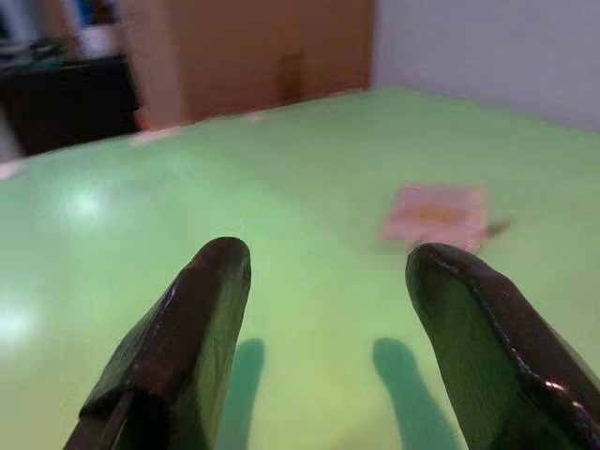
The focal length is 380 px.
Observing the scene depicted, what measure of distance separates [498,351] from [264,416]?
0.317ft

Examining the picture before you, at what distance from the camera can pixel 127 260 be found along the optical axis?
0.723ft

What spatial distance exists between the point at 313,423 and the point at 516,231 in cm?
17.2

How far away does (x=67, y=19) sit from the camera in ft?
3.288

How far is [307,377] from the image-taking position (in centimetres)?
14.6

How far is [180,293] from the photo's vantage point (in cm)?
6.8

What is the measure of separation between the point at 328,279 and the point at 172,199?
152mm

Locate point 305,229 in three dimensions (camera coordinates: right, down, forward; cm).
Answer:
(0.0, 0.4, 24.0)

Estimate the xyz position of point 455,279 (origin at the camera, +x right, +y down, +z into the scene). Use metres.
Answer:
(0.031, 0.012, 0.077)

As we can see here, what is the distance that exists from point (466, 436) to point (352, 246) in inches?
5.98

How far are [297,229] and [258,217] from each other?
0.107ft

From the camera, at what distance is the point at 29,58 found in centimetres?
85.5

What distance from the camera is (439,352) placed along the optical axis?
8.7 centimetres

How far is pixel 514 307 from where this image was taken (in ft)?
0.216

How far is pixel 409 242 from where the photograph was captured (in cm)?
22.2

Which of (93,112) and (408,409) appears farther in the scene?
(93,112)

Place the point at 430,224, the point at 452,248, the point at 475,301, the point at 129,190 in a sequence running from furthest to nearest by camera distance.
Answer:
the point at 129,190 → the point at 430,224 → the point at 452,248 → the point at 475,301

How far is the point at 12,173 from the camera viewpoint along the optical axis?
1.164 ft

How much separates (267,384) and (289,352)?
0.016 meters

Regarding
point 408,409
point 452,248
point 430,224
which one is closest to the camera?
point 452,248

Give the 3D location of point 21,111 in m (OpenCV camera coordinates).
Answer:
(-0.598, -0.234, 0.789)

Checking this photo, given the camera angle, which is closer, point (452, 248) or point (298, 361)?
point (452, 248)

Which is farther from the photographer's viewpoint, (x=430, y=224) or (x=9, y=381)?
(x=430, y=224)
